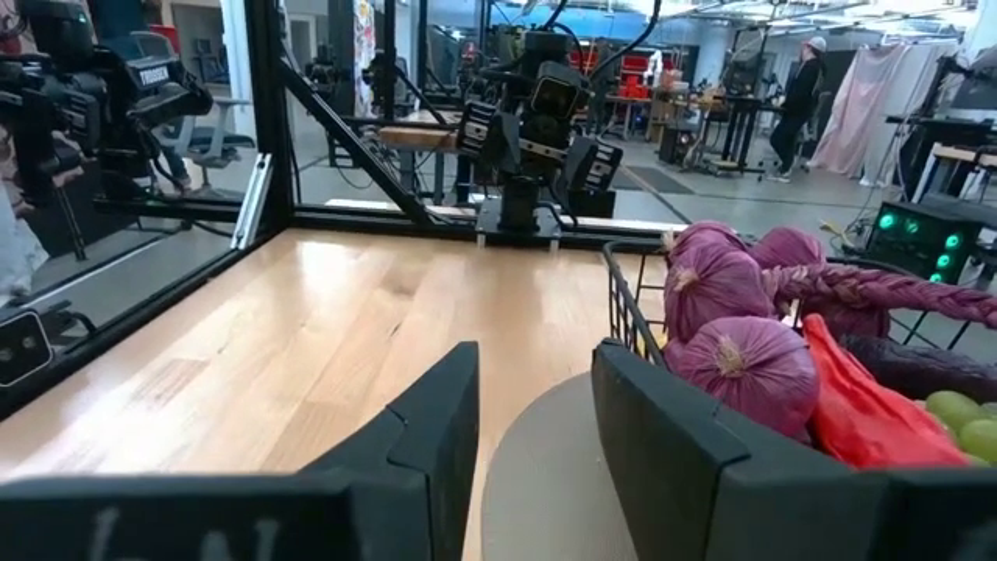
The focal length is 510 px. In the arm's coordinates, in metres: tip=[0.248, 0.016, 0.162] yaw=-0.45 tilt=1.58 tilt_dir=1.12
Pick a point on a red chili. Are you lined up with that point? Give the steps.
Red chili: at (848, 409)
Going straight down, the gripper lands: below the picture
Error right in the picture ≈ 0.123 m
Error up in the picture ≈ 0.062 m
Picture right, in the arm's axes = (cos(yaw), sin(yaw)) = (cos(-0.45), sin(-0.45)) = (0.900, -0.435)
Picture up, in the arm's axes = (-sin(yaw), cos(yaw)) = (0.435, 0.900)
Move = error right * picture right + error up * picture up = 0.123 * (0.900, -0.435) + 0.062 * (0.435, 0.900) = (0.138, 0.002) m
New position = tip + move = (0.248, 0.016) + (0.138, 0.002) = (0.386, 0.018) m
Distance to move = sqrt(0.138^2 + 0.002^2) = 0.138 m
Lined up (within 0.02 m)? 0.138 >= 0.02, so no
